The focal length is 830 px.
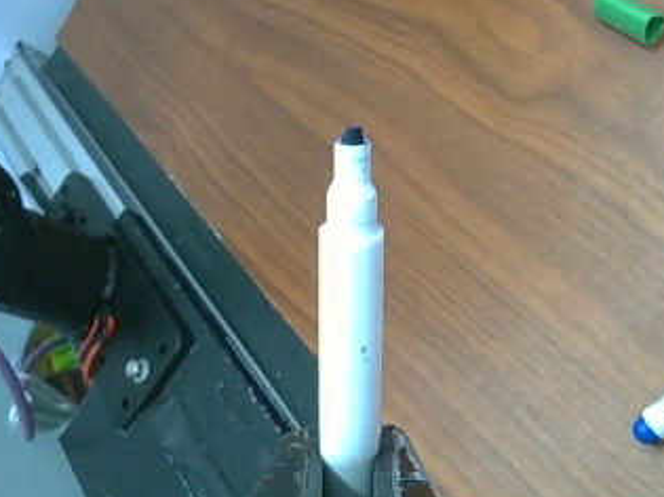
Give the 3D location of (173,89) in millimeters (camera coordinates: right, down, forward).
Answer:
(-102, -101, 553)

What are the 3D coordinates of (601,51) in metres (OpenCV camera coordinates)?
(0.111, -0.080, 0.347)

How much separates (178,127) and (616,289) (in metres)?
0.319

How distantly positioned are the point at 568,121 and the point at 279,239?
0.163m

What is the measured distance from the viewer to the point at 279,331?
419 millimetres

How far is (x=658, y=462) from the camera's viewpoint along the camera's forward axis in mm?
276

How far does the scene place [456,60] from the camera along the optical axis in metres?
0.398

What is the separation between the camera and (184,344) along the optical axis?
17.75 inches

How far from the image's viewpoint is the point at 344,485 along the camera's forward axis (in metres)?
0.124

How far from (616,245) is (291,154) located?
197 millimetres

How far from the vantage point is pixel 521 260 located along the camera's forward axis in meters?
0.339

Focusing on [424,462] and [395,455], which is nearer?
[395,455]

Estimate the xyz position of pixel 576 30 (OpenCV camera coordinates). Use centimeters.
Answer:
(10.3, -9.1, 35.9)

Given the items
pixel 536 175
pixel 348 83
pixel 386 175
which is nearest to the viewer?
pixel 536 175

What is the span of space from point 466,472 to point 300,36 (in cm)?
27.1

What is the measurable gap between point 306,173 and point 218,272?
7.6cm

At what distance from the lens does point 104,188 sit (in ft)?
1.853

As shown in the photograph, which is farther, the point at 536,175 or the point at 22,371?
the point at 22,371

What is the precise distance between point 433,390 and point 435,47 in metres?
0.169

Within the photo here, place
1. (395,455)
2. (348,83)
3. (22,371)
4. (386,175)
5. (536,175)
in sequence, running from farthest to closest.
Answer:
(22,371) → (348,83) → (386,175) → (536,175) → (395,455)

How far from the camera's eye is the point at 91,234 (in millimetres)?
506

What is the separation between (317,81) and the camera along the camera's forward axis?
0.460 m

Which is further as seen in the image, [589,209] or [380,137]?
[380,137]
